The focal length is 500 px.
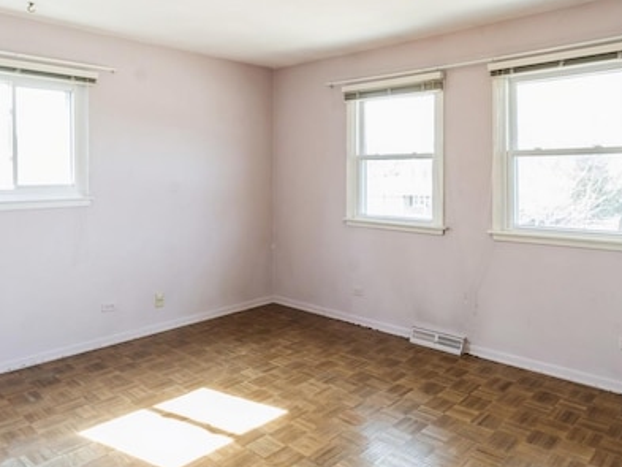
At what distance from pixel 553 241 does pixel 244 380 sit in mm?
2378

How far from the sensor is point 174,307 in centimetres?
489

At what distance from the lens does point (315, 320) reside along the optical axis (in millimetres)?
4976

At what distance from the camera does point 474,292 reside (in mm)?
3868

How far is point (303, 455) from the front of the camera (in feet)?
8.54

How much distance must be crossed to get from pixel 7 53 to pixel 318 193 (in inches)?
109

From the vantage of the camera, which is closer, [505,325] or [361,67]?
[505,325]

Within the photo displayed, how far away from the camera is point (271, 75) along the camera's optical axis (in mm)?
5438

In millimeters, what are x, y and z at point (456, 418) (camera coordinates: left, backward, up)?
(-860, -2884, -1082)

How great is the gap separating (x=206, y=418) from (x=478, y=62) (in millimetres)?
3108

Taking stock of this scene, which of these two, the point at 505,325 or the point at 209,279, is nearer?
the point at 505,325

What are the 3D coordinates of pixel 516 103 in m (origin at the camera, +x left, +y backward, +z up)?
(-1.55, -3.55, 0.98)

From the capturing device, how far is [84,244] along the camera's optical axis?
14.1ft

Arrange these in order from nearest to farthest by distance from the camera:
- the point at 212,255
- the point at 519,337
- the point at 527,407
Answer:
the point at 527,407 < the point at 519,337 < the point at 212,255

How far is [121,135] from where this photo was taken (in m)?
4.40

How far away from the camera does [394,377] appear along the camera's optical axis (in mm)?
3538

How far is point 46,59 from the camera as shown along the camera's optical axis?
154 inches

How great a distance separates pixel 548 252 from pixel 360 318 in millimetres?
1973

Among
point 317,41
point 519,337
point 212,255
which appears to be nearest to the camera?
point 519,337

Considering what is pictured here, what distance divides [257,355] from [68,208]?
74.5 inches

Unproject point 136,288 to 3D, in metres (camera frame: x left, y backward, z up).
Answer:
(1.51, -4.62, -0.48)

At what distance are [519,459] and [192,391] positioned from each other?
206cm

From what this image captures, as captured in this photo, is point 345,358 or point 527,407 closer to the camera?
point 527,407
